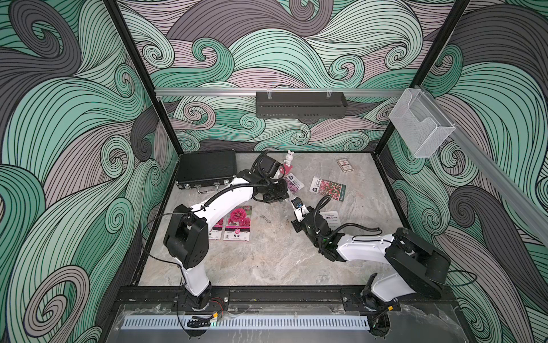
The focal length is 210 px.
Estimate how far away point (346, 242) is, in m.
0.617
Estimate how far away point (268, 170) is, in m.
0.670
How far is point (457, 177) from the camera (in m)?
0.757
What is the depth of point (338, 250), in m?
0.618
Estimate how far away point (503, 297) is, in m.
0.610
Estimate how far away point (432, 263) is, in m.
0.450
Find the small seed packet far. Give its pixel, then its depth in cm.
(345, 166), 114.5 cm
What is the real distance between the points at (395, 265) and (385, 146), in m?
0.911
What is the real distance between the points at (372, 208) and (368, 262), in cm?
26.5
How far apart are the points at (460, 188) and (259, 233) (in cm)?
78.2
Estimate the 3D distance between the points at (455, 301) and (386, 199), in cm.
44.2
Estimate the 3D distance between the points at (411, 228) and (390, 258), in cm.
66.9
